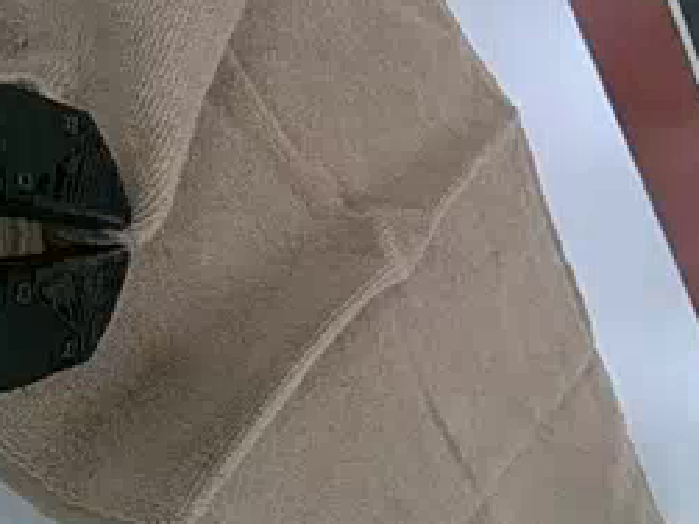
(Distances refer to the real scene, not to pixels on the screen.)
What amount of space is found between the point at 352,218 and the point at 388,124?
6.2 cm

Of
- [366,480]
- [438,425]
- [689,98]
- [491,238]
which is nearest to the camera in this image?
[366,480]

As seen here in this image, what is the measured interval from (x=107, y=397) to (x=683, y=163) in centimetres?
286.0

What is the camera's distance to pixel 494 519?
35.1cm

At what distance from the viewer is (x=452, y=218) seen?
0.35 metres

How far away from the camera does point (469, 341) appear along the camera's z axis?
1.162 feet

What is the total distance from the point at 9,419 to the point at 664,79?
2884 mm

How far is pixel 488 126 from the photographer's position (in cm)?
37.3

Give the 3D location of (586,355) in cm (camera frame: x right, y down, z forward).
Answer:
(16.6, 6.5, 43.1)

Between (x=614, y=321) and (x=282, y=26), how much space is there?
0.34 m

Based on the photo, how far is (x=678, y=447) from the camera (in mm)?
518

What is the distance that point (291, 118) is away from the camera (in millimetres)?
280

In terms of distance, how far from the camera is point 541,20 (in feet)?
1.42

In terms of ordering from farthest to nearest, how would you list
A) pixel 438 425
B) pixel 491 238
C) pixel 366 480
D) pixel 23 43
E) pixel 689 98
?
pixel 689 98 > pixel 491 238 > pixel 438 425 > pixel 366 480 > pixel 23 43

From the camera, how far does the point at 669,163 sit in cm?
251.2

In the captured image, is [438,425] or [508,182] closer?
[438,425]

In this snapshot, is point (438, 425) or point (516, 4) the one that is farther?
point (516, 4)

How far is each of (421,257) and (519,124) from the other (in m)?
0.13

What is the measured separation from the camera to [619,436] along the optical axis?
1.474 ft

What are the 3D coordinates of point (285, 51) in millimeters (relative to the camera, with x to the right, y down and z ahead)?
(-31, -100, 283)

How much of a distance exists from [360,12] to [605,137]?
0.26 metres

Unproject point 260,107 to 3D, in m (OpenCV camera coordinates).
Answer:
(-0.040, -0.070, 0.269)

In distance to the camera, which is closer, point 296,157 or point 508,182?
point 296,157
